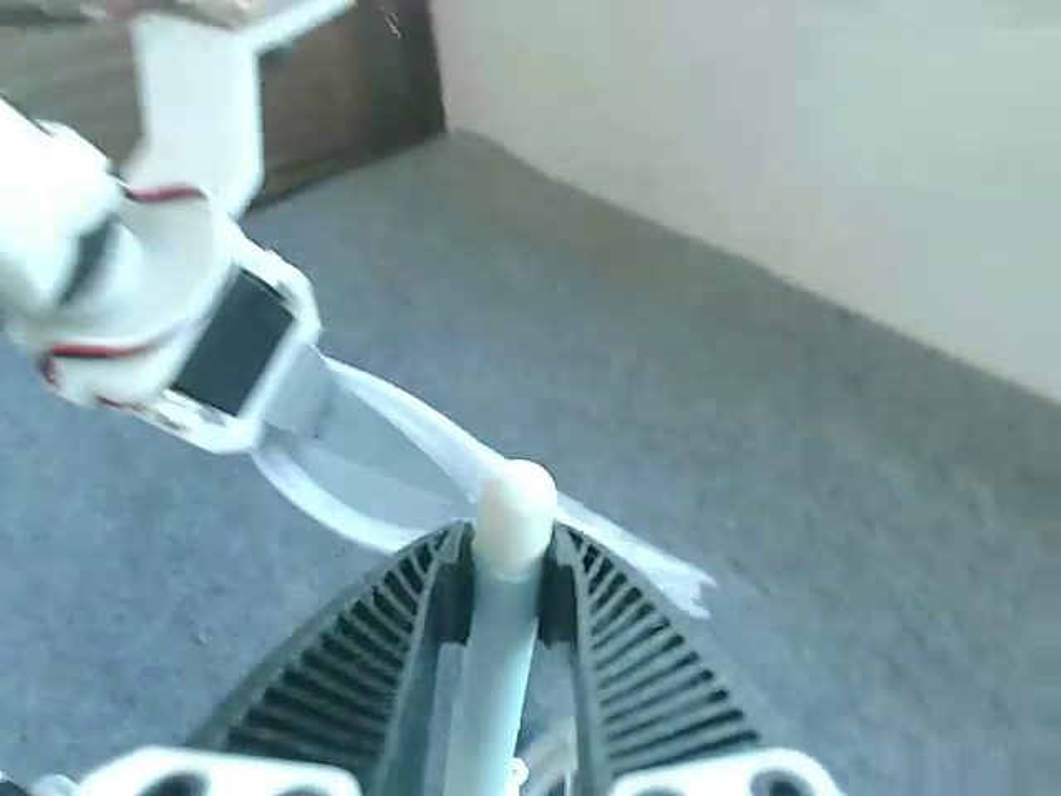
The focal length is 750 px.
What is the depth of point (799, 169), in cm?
52.7
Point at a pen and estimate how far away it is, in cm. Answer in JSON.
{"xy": [511, 504], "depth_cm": 12.0}
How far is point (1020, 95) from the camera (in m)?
0.406
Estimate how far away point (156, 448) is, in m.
0.469
